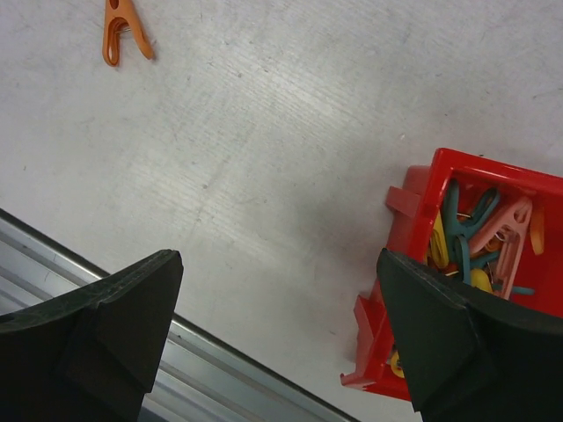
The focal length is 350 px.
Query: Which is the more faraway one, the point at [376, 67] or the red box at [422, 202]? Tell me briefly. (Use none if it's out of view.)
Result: The point at [376, 67].
